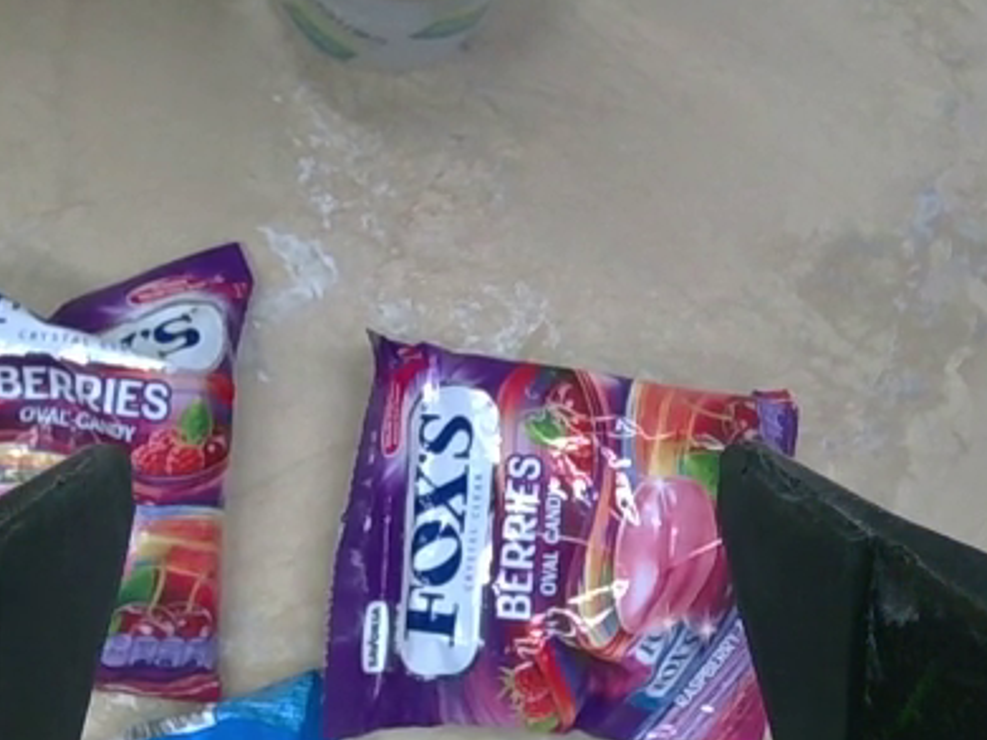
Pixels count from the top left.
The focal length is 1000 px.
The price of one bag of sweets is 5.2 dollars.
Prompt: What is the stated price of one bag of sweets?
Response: The stated price of one bag of sweets is 5.2 dollars.

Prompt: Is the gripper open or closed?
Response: The gripper is open.

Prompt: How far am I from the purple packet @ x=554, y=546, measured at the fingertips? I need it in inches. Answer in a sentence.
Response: The straight-line distance between the gripper tips and the purple packet @ x=554, y=546 is 7.1 inches.

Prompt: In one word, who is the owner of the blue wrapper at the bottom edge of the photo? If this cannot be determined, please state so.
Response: Unknown

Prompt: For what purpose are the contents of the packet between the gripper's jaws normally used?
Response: Eating as a sweet

